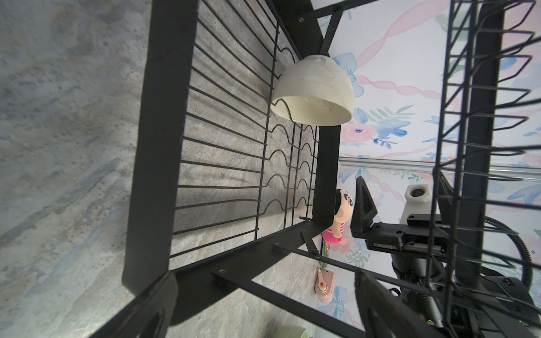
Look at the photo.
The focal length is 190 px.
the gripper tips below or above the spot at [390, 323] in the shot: above
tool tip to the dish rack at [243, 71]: 21 cm
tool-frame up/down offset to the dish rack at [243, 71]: up 9 cm
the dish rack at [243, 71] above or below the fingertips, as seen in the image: above
